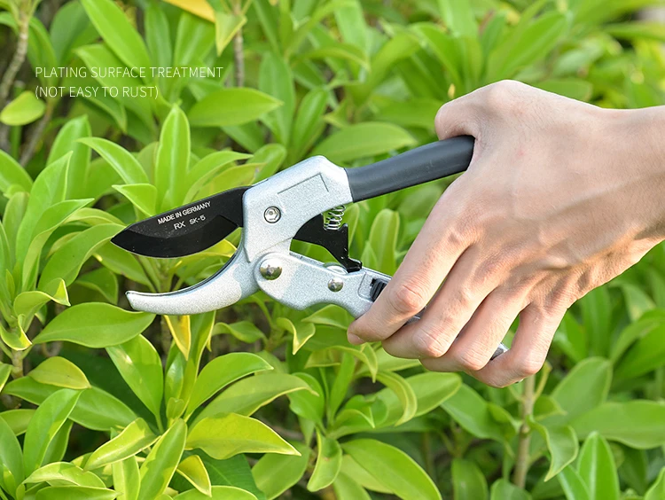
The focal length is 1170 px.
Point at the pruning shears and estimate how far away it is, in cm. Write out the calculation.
Position in the image: (282, 223)
Opposite edges: (128, 292), (465, 167)
Size in pixels = √((465 − 128)² + (292 − 167)²) = 359 px
Real size ≈ 17.0 cm
Depth = focal length × real size ÷ size in pixels = 1170 × 17.0 ÷ 359 = 55.4 cm
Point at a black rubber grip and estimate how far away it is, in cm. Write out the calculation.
Position in the image: (411, 167)
Opposite edges: (350, 187), (473, 148)
Size in pixels = √((473 − 350)² + (187 − 148)²) = 129 px
Real size ≈ 6.1 cm
Depth = focal length × real size ÷ size in pixels = 1170 × 6.1 ÷ 129 = 55.3 cm
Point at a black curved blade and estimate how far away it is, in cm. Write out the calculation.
Position in the image: (185, 228)
Opposite edges: (118, 246), (240, 208)
Size in pixels = √((240 − 118)² + (246 − 208)²) = 128 px
Real size ≈ 6.0 cm
Depth = focal length × real size ÷ size in pixels = 1170 × 6.0 ÷ 128 = 54.8 cm
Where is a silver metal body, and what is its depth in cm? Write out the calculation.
Position in the image: (276, 254)
Opposite edges: (143, 310), (350, 201)
Size in pixels = √((350 − 143)² + (310 − 201)²) = 234 px
Real size ≈ 11.0 cm
Depth = focal length × real size ÷ size in pixels = 1170 × 11.0 ÷ 234 = 55.0 cm
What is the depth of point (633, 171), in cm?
53.5
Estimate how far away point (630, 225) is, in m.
0.546
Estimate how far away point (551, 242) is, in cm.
54.0
